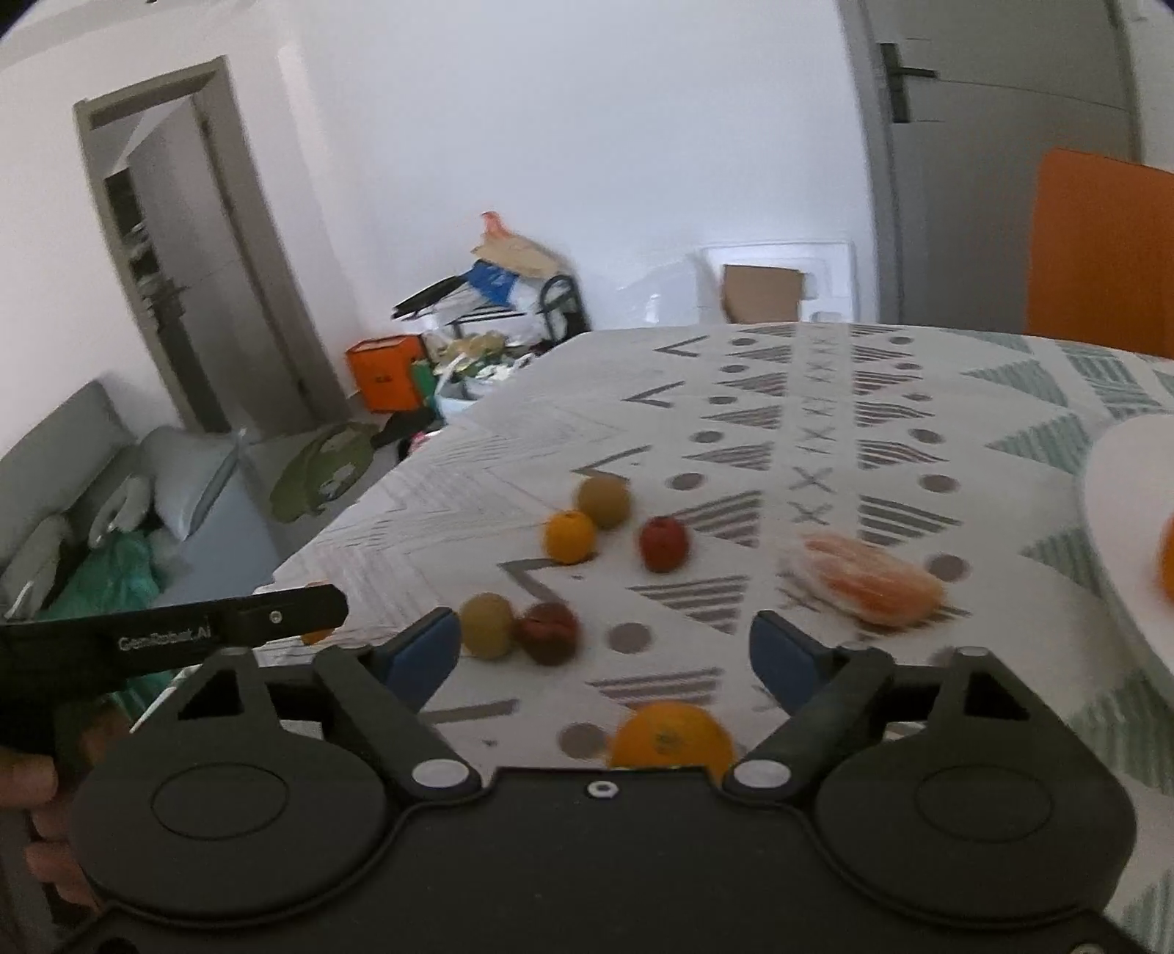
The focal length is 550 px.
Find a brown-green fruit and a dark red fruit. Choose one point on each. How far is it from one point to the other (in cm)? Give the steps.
Brown-green fruit: pixel (604, 501), depth ~ 26.4 cm
Dark red fruit: pixel (547, 632), depth ~ 20.7 cm
Gap in the image plane ~ 5.4 cm
Depth gap = 26.4 - 20.7 = 5.7 cm
Total distance = sqrt(gap in the image plane**2 + depth gap**2) = sqrt(5.4**2 + 5.7**2) = 7.9 cm
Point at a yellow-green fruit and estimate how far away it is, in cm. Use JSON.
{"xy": [486, 624], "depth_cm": 21.2}
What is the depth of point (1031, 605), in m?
0.165
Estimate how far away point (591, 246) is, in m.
1.749
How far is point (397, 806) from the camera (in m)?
0.051
